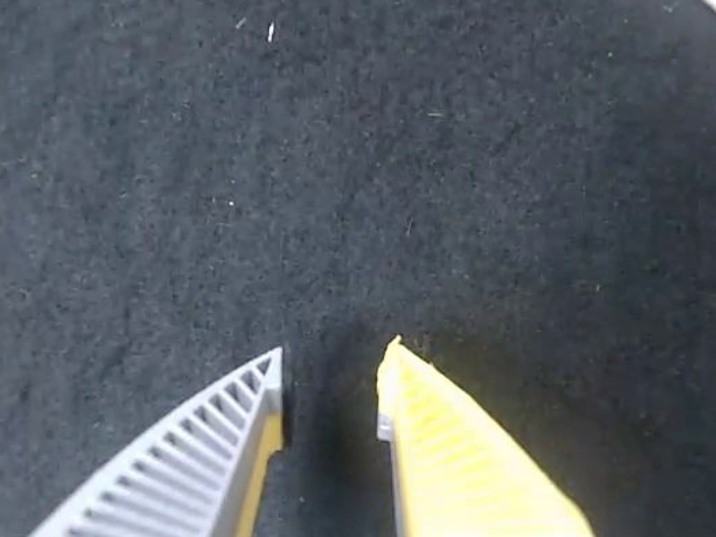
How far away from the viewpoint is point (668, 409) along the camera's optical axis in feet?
0.460

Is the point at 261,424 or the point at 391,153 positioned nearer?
the point at 261,424

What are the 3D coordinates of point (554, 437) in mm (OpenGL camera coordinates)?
(43, -37, -139)

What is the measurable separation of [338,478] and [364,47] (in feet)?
0.335

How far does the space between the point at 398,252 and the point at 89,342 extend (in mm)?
74

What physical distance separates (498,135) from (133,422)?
10.7 cm

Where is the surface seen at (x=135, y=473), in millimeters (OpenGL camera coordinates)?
(-33, -30, -90)

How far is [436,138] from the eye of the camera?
5.89 inches

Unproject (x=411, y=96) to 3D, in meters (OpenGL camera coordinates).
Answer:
(0.013, 0.042, -0.151)

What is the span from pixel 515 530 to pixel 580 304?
0.228ft

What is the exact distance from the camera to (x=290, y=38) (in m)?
0.153

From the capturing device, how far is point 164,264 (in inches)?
5.65

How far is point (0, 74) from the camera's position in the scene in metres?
0.150

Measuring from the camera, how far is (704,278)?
0.145 metres

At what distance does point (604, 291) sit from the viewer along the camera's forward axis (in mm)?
144

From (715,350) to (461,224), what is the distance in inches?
2.43

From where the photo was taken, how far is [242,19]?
0.154 m

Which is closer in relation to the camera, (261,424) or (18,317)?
(261,424)

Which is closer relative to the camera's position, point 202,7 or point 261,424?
point 261,424

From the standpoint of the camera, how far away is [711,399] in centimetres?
14.1

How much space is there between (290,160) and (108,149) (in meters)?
0.044
